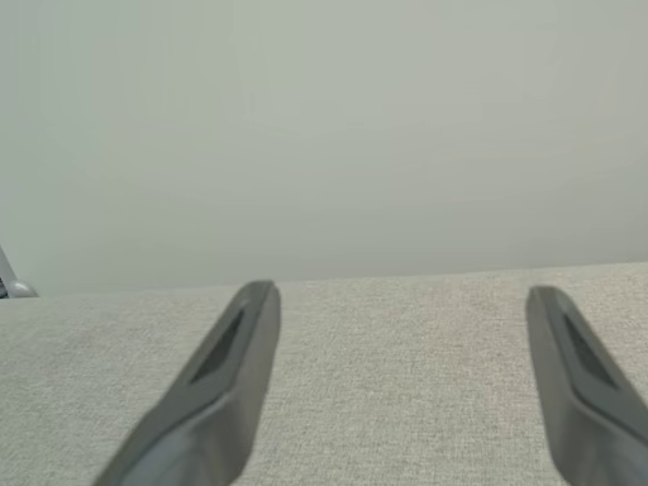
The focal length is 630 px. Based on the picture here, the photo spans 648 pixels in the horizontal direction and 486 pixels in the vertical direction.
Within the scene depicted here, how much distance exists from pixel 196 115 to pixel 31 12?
0.21 m

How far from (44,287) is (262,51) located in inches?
19.62

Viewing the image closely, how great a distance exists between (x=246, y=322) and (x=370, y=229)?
0.61 metres

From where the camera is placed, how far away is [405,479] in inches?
11.10

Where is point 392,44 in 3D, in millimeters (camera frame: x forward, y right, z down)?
(601, 68, -193)

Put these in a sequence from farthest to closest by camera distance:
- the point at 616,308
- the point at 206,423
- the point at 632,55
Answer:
the point at 632,55 → the point at 616,308 → the point at 206,423

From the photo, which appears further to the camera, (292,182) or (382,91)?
(292,182)

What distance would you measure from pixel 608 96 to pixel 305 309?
35.9 centimetres

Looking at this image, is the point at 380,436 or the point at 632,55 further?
the point at 632,55

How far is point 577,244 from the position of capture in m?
0.65

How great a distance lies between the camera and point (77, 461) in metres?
0.34

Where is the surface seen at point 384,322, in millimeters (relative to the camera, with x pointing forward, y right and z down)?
(411, 40, 53)

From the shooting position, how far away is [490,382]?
32.9 cm

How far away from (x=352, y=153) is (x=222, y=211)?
184 millimetres

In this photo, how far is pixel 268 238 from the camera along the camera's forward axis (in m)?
0.76

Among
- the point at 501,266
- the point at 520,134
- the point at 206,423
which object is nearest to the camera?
the point at 206,423

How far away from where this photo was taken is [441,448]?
0.29 meters

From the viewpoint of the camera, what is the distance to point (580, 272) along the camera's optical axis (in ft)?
1.43

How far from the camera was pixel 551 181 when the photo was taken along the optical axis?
2.043ft

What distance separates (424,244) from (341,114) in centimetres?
17.5

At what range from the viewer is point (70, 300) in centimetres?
56.4

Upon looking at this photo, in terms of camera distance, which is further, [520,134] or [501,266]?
[501,266]

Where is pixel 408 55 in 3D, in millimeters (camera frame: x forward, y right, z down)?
(602, 83, -184)
